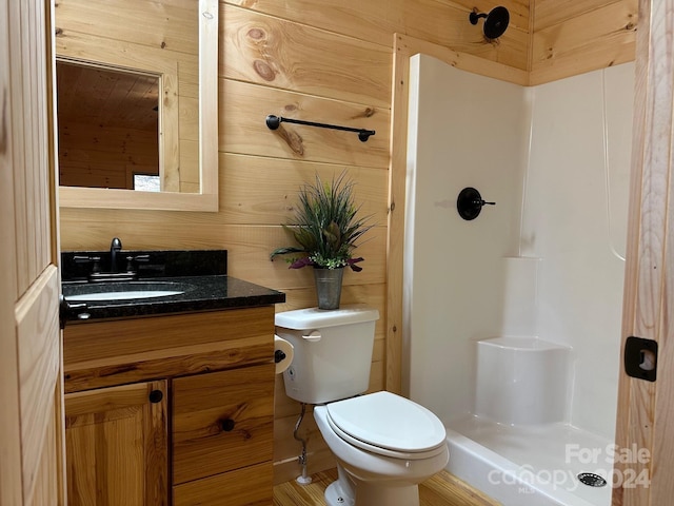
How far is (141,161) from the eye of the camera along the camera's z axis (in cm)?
157

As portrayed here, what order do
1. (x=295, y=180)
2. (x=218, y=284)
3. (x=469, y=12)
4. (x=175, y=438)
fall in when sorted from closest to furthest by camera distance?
1. (x=175, y=438)
2. (x=218, y=284)
3. (x=295, y=180)
4. (x=469, y=12)

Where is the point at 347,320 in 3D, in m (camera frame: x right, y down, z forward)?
(0.04, 0.26, 1.75)

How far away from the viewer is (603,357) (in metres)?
2.19

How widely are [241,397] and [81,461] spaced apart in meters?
0.39

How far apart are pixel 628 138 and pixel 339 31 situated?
1.40 metres

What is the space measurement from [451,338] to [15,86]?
217cm

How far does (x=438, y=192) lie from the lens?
2.21 m

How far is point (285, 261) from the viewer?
1.89 meters

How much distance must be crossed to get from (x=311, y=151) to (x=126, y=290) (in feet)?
2.95

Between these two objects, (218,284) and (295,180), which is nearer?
(218,284)

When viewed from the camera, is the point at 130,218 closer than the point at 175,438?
No

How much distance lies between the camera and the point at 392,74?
2096 millimetres

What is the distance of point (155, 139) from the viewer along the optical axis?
1611 mm

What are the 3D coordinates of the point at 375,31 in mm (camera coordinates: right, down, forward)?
(170, -978, 2037)

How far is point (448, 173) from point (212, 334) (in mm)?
1472

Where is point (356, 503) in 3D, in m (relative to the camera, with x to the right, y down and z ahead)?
(0.07, 0.87, 1.60)

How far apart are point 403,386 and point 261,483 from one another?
1023 mm

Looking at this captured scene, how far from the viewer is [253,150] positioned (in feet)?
5.86

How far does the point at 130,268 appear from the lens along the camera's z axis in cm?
154

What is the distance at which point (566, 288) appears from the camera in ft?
7.73

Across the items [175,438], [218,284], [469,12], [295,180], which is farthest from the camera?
[469,12]

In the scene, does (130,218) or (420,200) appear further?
(420,200)
